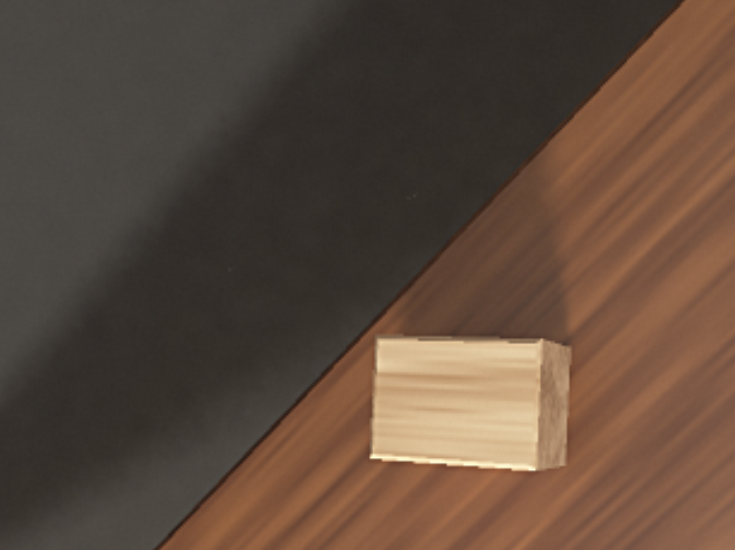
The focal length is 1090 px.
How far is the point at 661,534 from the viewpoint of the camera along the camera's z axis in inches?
9.79

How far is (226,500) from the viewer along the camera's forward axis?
29.2 centimetres

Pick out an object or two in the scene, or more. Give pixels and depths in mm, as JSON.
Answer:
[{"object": "block", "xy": [469, 402], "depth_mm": 237}]

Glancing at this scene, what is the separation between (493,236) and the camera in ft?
0.90

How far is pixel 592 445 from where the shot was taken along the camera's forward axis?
25.7cm

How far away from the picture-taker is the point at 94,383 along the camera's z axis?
16.86 inches
